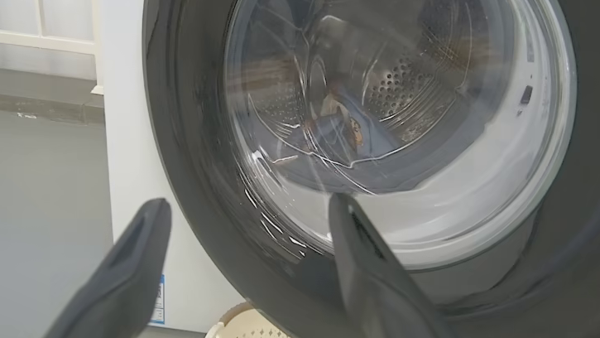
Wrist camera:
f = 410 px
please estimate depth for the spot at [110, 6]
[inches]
15.2in
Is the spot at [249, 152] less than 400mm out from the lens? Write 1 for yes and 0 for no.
0
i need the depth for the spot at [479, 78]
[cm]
45.4cm
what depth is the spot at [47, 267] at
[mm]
704mm
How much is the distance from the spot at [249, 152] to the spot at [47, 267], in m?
0.501m
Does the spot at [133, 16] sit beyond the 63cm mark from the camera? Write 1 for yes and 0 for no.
0
